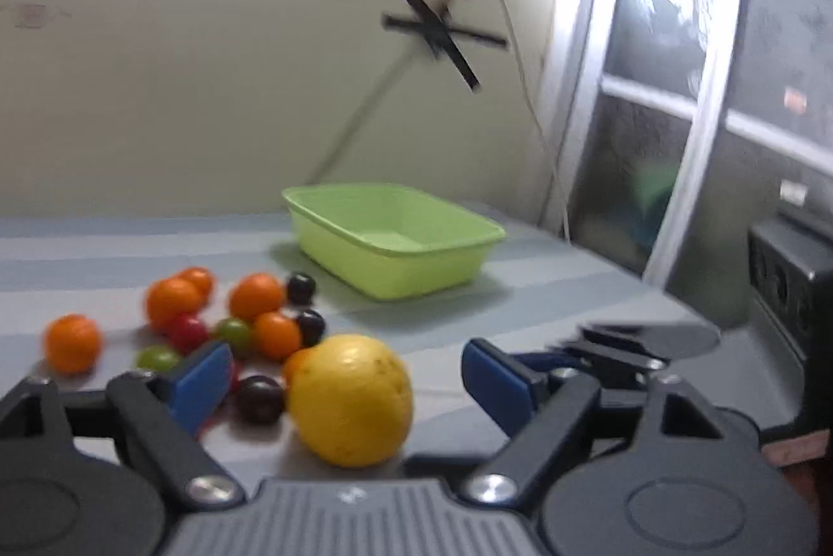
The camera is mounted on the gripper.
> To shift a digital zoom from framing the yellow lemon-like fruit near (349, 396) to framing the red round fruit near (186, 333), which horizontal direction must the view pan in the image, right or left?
left
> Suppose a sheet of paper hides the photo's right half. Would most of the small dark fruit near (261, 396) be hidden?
no
